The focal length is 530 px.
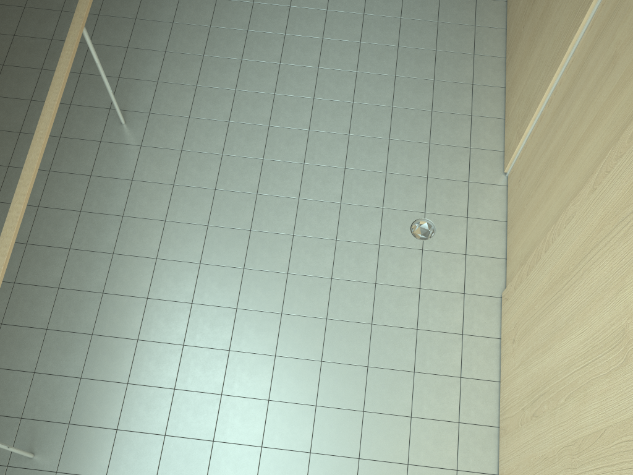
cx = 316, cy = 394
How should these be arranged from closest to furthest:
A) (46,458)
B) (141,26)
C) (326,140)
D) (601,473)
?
(601,473) → (46,458) → (326,140) → (141,26)

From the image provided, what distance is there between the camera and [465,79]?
437 cm

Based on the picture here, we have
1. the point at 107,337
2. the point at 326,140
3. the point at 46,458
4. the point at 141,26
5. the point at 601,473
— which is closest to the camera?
the point at 601,473

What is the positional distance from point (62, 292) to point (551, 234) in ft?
10.7

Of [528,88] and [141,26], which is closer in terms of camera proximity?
[528,88]

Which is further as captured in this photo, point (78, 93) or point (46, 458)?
point (78, 93)

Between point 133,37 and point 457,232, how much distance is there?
10.5 ft

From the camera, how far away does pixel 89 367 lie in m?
3.60

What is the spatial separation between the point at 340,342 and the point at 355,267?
0.60m

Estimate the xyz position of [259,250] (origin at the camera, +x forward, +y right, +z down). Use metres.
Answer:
(3.88, -0.42, -1.07)

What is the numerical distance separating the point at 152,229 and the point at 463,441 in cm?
272

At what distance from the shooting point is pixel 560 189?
3043 millimetres

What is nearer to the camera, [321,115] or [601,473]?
[601,473]

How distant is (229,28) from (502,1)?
7.90 feet

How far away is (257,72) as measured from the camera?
436cm

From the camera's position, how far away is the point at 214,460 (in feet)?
11.3

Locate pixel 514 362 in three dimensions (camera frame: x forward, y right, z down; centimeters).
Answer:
(337, 127, -21)

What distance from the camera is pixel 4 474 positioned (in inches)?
133

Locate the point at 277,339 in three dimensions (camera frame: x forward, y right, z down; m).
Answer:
(3.69, -0.27, -0.39)

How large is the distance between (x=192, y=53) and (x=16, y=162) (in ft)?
5.59

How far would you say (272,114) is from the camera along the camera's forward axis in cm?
424

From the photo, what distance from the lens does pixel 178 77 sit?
4.33 metres

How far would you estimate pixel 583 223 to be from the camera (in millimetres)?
2624
